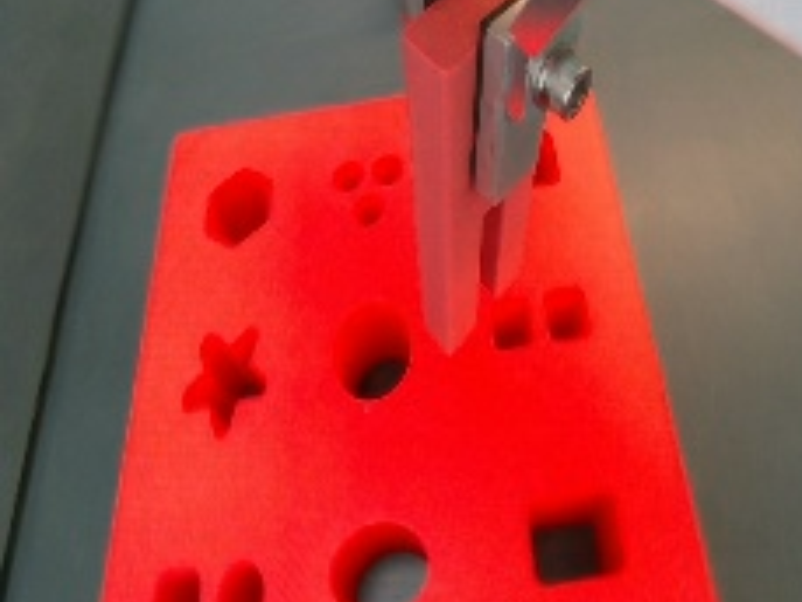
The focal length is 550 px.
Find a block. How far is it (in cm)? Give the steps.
Location: (299, 432)
Opposite edges: (134, 393), (663, 393)
Span in the image = 663 - 134 = 529 px
True span ≈ 22.9 cm
Depth = focal length · true span / span in the image = 550 · 22.9 / 529 = 23.8 cm
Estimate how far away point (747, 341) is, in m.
0.284
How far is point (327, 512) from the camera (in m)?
0.216
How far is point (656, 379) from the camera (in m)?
0.229
